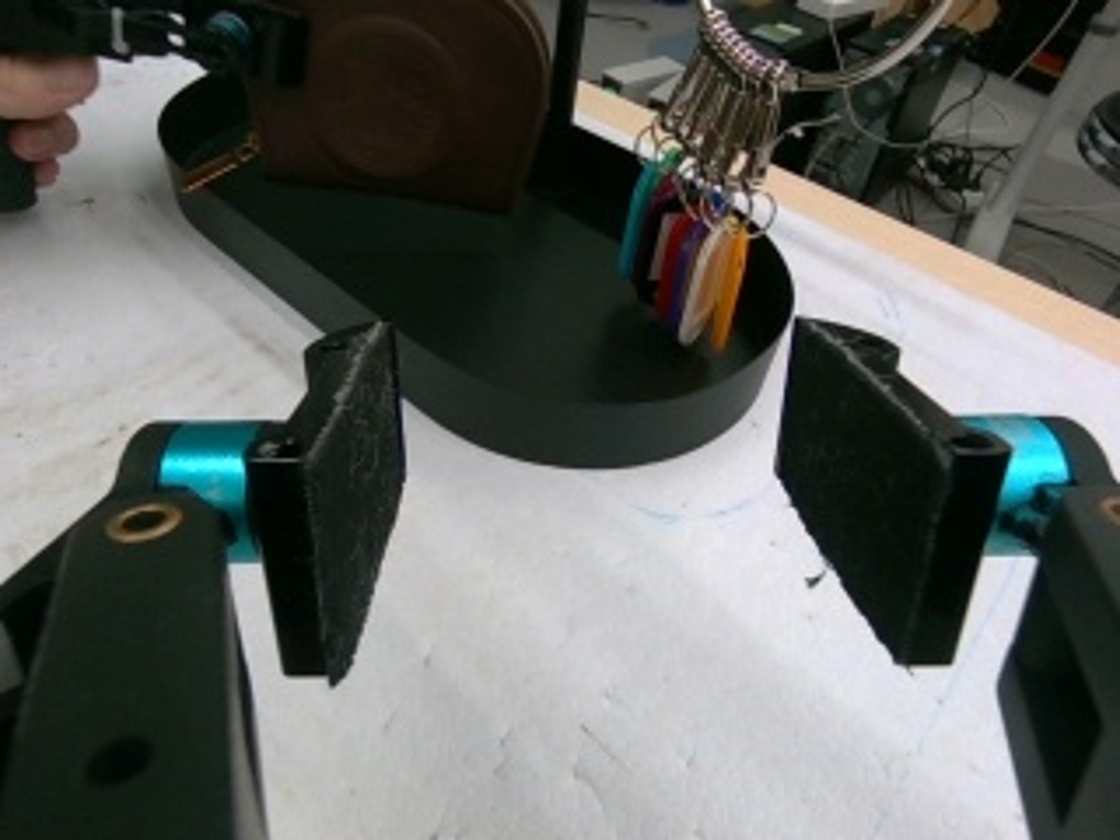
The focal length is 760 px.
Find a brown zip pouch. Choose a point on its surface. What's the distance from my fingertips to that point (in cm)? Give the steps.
Where the fingertips would meet: pixel (591, 463), depth ≈ 11.2 cm
Brown zip pouch: pixel (411, 113), depth ≈ 28.2 cm
Ahead = object depth - fingertip depth = 28.2 - 11.2 = 17.0 cm
Right of the fingertips ≈ -5.4 cm
Down from the fingertips ≈ -12.0 cm
Straight-line distance = √(ahead² + right² + down²) = √(17.0² + (-5.4)² + (-12.0)²) = 21.5 cm
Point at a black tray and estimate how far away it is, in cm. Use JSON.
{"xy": [551, 376], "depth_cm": 27.2}
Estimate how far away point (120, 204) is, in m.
0.330
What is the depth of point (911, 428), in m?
0.080
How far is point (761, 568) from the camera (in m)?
0.223
